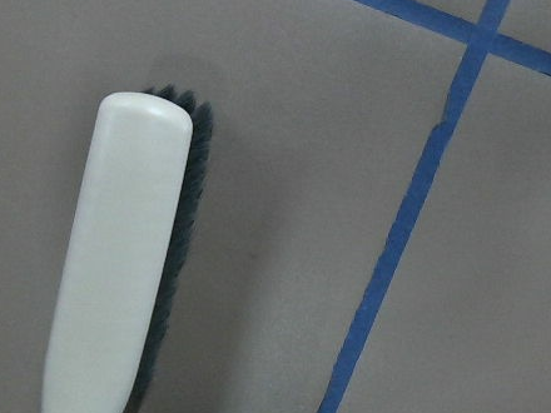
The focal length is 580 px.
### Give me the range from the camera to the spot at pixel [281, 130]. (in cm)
27.9 centimeters

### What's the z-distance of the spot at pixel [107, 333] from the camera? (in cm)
25.9 centimeters

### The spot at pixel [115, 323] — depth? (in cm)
25.8 centimeters

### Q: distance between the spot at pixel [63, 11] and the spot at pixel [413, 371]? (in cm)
24.6 centimeters

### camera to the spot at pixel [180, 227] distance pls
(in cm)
29.1 centimeters

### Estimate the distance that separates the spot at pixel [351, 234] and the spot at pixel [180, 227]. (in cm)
8.5 centimeters

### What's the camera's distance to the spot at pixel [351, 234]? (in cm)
28.4 centimeters

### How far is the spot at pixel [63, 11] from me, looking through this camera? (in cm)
28.0 centimeters

